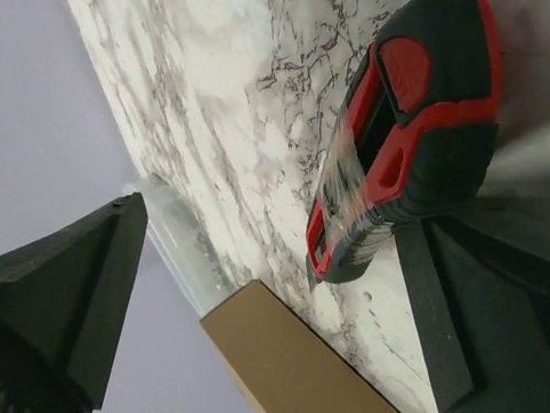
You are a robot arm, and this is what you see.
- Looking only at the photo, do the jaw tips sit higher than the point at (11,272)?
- yep
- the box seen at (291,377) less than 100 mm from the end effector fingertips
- nope
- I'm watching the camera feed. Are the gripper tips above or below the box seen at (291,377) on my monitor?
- above
